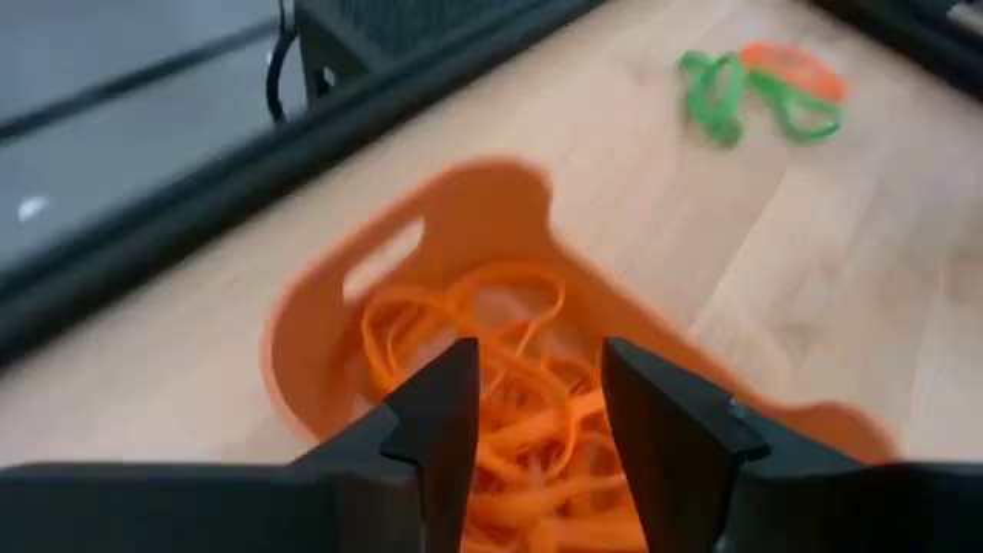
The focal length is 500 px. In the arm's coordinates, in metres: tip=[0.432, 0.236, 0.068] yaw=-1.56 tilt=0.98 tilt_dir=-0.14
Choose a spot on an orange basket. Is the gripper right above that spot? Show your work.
Orange basket: pixel (479, 206)
Going straight down, the gripper lands at: (497, 431)
Gap right in the image ≈ -0.011 m
Gap up in the image ≈ 0.065 m
Image right, in the arm's axes = (cos(yaw), sin(yaw)) = (cos(-1.56), sin(-1.56)) = (0.011, -1.000)
Image up, in the arm's axes = (-sin(yaw), cos(yaw)) = (1.000, 0.011)
Move = gap right × image right + gap up × image up = -0.011 × (0.011, -1.000) + 0.065 × (1.000, 0.011) = (0.065, 0.012) m
Goal = tip + move = (0.432, 0.236) + (0.065, 0.012) = (0.497, 0.248) m
Distance to move = √(0.065² + 0.012²) = 0.066 m
Lined up (within 0.02 m)? 0.066 ≥ 0.02, so no
